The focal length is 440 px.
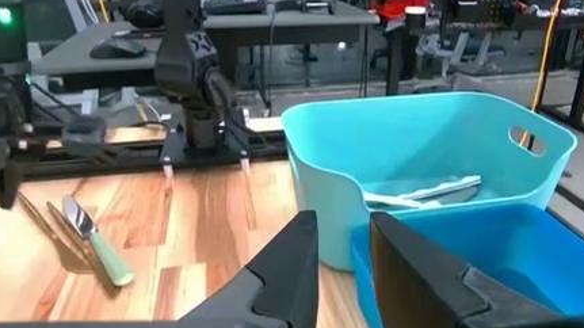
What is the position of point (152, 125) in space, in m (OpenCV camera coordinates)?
(-0.244, -0.068, 0.778)

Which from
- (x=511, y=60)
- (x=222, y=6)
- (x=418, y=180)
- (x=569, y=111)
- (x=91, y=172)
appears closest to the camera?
(x=418, y=180)

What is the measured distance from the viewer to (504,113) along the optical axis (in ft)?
1.68

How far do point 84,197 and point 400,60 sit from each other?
7.490 ft

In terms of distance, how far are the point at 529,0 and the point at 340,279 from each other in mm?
2255

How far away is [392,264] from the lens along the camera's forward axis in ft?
0.28

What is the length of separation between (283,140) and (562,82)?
3.58 metres

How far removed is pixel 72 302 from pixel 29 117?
17.3 centimetres

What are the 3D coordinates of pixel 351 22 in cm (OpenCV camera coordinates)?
(13.7, -32.3, 98.8)

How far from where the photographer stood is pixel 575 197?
6.987ft

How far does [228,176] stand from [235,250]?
0.545 ft

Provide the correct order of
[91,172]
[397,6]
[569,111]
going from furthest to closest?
1. [569,111]
2. [397,6]
3. [91,172]

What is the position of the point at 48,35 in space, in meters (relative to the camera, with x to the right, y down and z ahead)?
(-1.104, -0.581, 2.000)

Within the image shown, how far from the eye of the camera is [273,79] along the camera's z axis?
11.752ft

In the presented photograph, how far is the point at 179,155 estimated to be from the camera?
0.63 m

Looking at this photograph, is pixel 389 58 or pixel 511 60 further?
pixel 511 60

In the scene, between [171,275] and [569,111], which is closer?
[171,275]

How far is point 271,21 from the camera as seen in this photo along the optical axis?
97.9 cm

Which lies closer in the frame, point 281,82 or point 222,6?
point 222,6

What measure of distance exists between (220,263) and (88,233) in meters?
0.15

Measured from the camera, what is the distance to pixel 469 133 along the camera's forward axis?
549 millimetres

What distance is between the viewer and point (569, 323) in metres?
0.04

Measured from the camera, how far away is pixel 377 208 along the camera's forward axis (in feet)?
1.71
